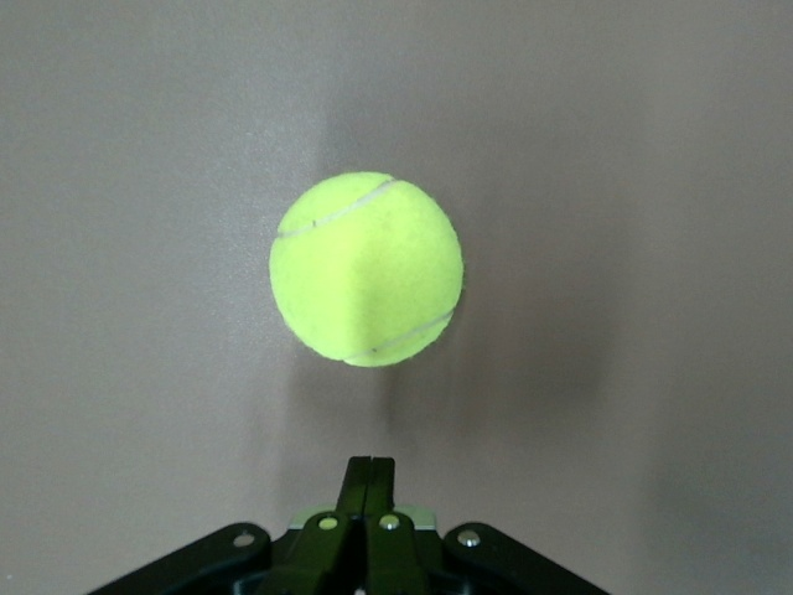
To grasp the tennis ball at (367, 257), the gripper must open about 6.9 centimeters.
